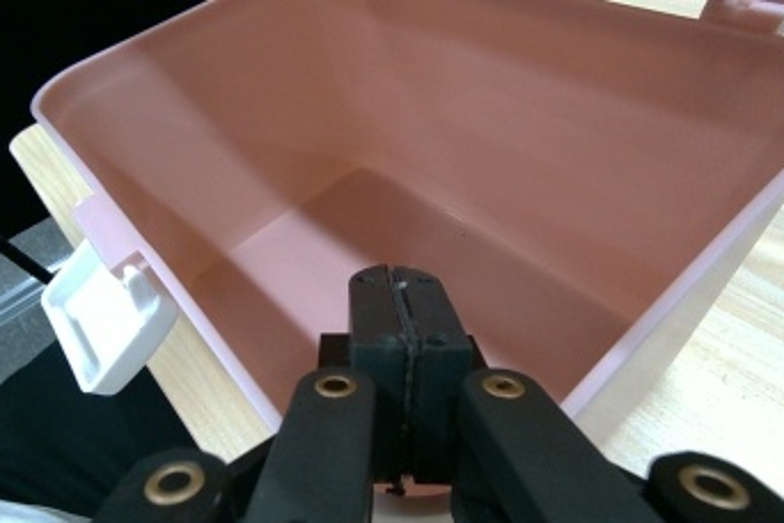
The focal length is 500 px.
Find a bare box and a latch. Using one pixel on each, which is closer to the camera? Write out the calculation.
Bare box: pixel (436, 147), depth ≈ 26.0 cm
Latch: pixel (108, 315), depth ≈ 13.8 cm
Depths: 13.8 < 26.0
Closer: latch
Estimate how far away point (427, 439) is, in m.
0.078
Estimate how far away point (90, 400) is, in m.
0.330
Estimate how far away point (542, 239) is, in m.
0.238
